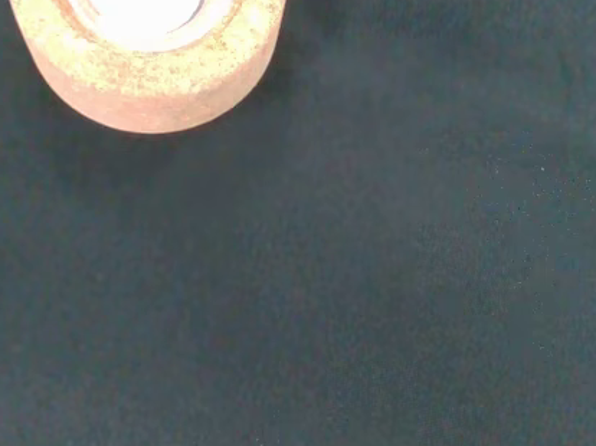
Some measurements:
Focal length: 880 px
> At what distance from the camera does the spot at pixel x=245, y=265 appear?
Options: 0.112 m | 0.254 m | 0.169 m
0.254 m
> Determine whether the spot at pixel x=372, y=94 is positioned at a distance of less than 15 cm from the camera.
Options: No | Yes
No
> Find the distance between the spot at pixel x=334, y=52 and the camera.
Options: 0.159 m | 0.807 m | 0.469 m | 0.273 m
0.273 m
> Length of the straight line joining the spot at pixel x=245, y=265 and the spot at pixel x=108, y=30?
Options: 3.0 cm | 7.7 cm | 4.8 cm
7.7 cm
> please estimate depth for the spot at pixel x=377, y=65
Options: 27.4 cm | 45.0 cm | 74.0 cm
27.4 cm
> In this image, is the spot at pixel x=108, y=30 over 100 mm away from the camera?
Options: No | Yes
Yes
